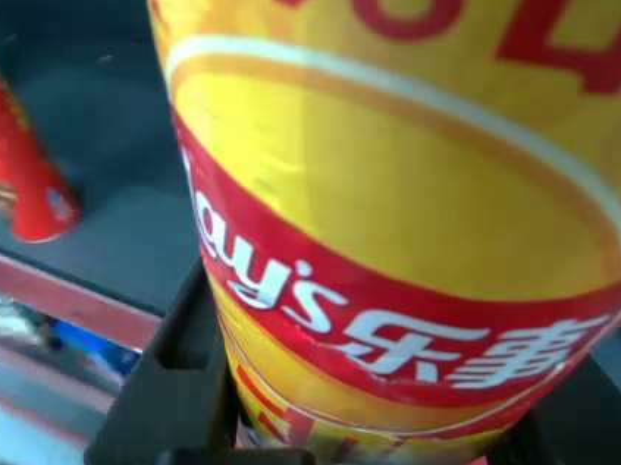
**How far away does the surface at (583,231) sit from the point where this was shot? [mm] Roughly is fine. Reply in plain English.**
The distance from the camera to the surface at (583,231) is 42 mm.

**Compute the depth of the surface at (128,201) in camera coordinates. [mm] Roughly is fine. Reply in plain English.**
From the viewpoint of this photo, the surface at (128,201) is 462 mm away.

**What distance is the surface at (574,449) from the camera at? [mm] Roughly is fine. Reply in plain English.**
The surface at (574,449) lies at roughly 70 mm from the camera.

